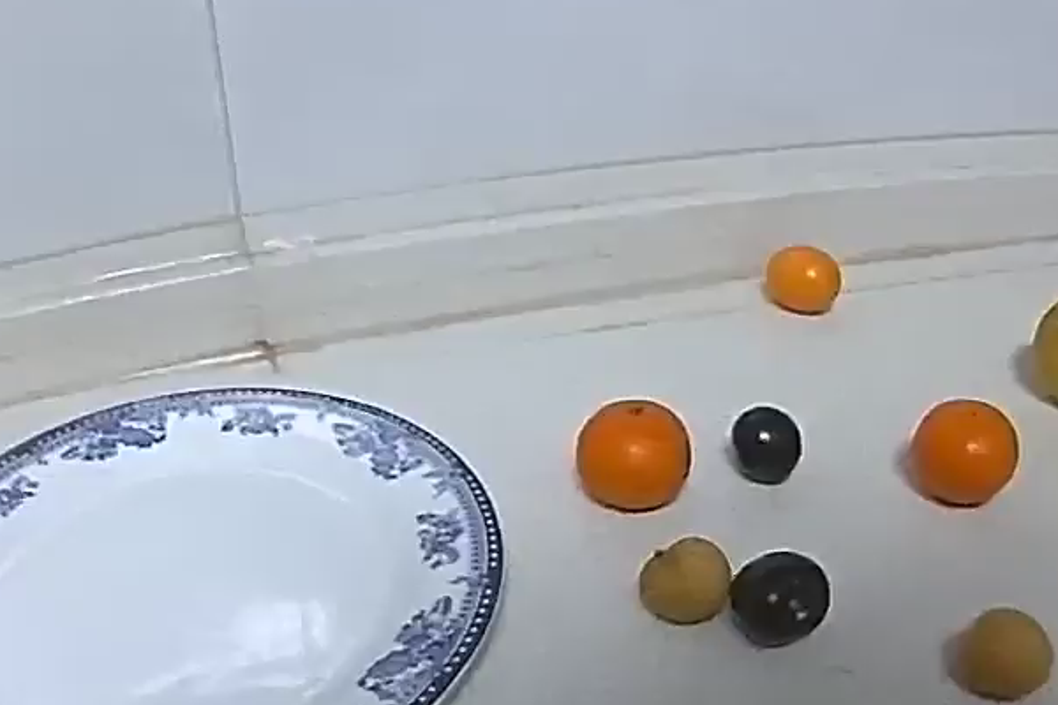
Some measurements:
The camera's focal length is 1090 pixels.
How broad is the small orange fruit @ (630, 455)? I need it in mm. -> It's about 40 millimetres across.
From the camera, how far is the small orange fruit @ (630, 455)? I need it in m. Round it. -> 0.37 metres.
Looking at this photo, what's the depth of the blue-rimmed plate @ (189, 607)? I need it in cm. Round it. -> 35 centimetres.
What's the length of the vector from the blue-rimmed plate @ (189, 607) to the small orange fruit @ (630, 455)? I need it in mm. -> My estimate is 156 millimetres.
